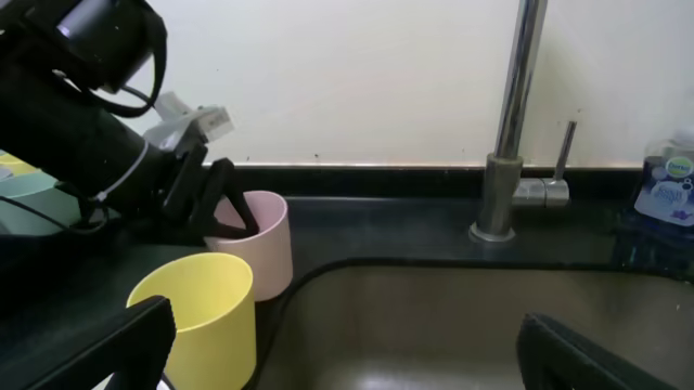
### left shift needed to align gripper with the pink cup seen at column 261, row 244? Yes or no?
yes

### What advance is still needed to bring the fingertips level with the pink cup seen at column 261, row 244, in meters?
roughly 0.170 meters

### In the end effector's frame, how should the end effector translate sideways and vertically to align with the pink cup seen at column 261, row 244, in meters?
left 0.073 meters; down 0.101 meters

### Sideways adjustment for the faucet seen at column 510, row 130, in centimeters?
right 16.3 centimeters

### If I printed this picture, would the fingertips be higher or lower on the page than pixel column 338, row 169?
lower

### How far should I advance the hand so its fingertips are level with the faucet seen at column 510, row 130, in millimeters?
roughly 282 millimeters

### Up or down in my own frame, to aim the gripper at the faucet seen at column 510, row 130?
down

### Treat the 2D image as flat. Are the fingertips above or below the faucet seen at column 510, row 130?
below

